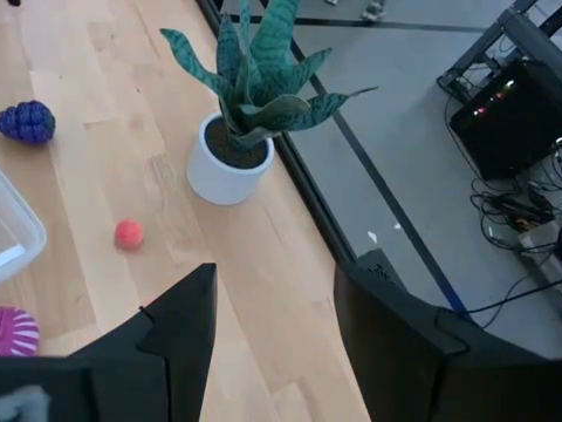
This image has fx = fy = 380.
Input: After a 66 cm push forward along its pointing axis, is the end effector still shy of the berry located at (24, 122)?
Output: no
Input: The white pot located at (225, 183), left or right of the fingertips, and how much? Tell me briefly.
Output: Something like 2.7 cm to the left.
Input: fingertips to the pink-and-white striped ball, forward component along the gripper's axis only? Tell me briefly.
Output: 15.9 cm or so.
Input: Robot, how far forward along the gripper's pointing direction is the white pot from your fingertips? Tell me briefly.
Output: 33.5 cm ahead.
Input: How far do I shift left or right to line up with the pink-and-white striped ball? Reply in plain English.
Output: 20.4 cm to the left to line up with the pink-and-white striped ball.
